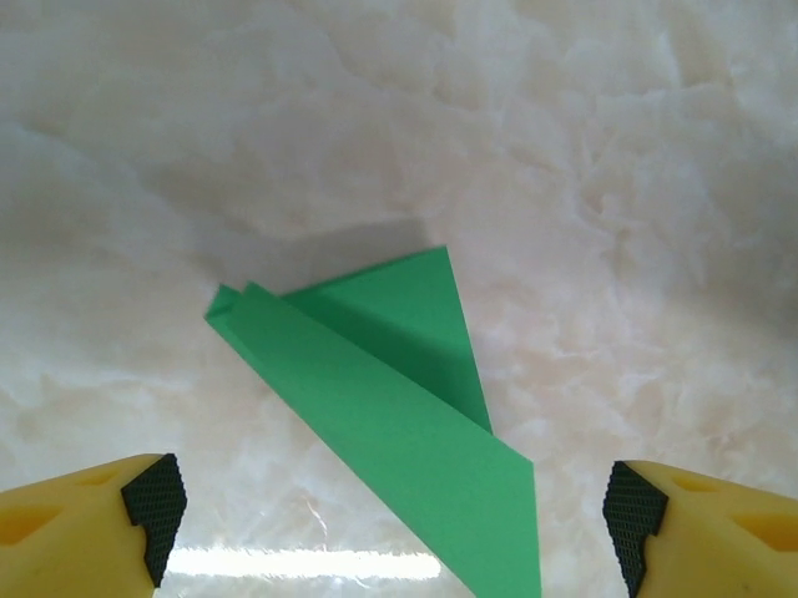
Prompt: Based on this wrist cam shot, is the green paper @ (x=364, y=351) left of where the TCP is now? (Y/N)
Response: Y.

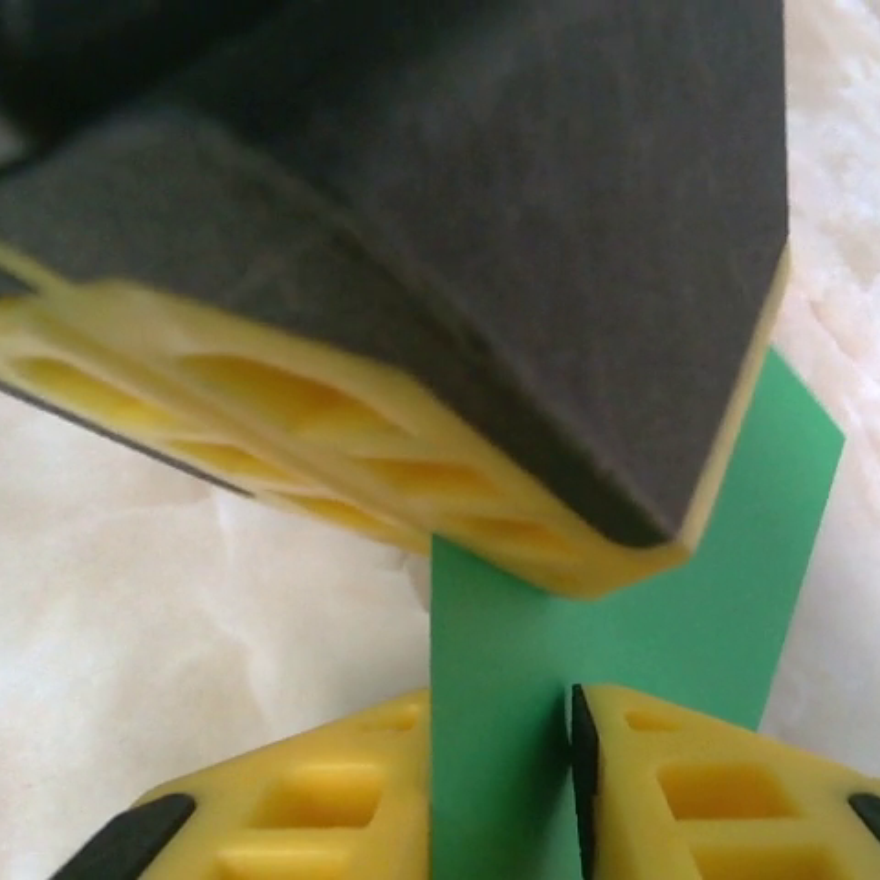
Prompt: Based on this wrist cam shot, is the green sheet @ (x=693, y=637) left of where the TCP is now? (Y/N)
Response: N.

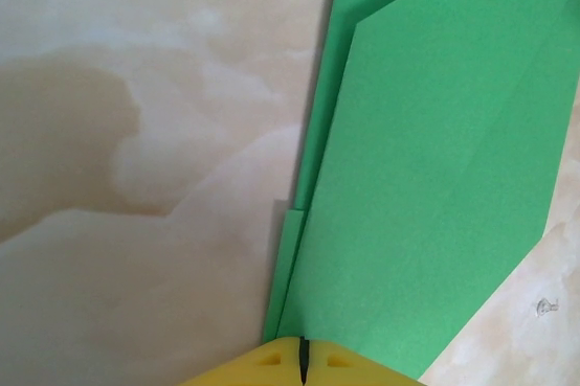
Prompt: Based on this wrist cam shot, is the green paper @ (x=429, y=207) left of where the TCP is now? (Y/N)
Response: N.

